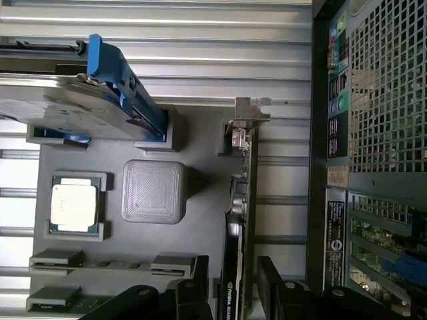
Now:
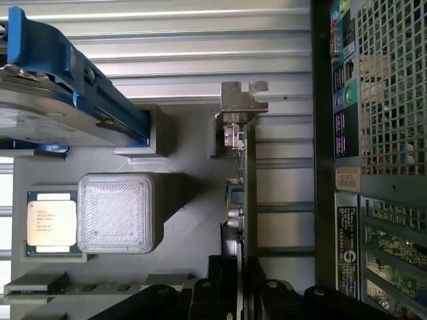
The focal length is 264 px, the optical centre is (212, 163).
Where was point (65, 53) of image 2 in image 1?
[122, 66]
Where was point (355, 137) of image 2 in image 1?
[345, 140]
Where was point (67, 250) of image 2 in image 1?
[86, 230]
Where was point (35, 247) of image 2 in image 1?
[57, 225]
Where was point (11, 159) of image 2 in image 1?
[38, 146]
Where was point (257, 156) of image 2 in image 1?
[258, 154]
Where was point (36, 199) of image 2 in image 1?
[60, 183]
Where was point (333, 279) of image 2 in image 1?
[321, 265]
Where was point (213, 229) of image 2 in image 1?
[218, 217]
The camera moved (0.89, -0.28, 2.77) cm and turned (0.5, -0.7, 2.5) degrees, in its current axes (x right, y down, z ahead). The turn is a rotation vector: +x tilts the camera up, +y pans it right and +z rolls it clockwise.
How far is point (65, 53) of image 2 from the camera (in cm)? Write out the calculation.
Match in image 1: (122, 66)
Lens distortion: small
Without the rotation = (122, 66) rotated by (-0.5, 0.7, -2.5) degrees = (122, 73)
Disparity in x = 122 - 65 = 57 px
Pixels from centre = 122 - 212 = -90 px
Depth = (focal length · move right - pixels from centre · move ahead) / disparity = (264 · 0.89 - (-90) · 2.77) / 57 = (234.96 - (-249.3)) / 57 = 484.26 / 57 = 8.5 cm
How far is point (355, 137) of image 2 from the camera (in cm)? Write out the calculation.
Match in image 1: (345, 140)
Lens distortion: small
Without the rotation = (345, 140) rotated by (-0.5, 0.7, -2.5) degrees = (348, 136)
Disparity in x = 348 - 355 = -7 px, too small to triangulate
Estimated depth ≈ 18.2 cm
